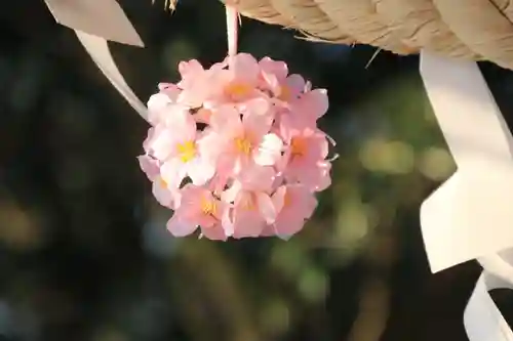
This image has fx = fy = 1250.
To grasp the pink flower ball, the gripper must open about 99 mm.
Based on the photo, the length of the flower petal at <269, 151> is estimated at 18 mm.
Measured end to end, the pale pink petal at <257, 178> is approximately 20 mm.
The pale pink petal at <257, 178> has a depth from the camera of 675 mm.
